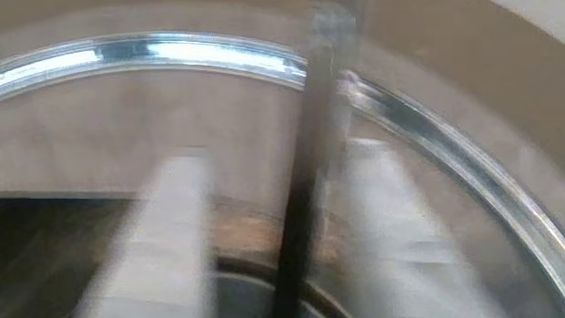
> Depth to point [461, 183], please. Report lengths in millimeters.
roughly 151 mm
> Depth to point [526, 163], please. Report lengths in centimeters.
roughly 15.0 cm
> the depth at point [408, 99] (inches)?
roughly 6.1 in
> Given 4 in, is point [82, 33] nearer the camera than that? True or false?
false
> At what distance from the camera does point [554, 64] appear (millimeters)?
roughly 163 mm
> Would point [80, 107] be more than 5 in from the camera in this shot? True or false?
true
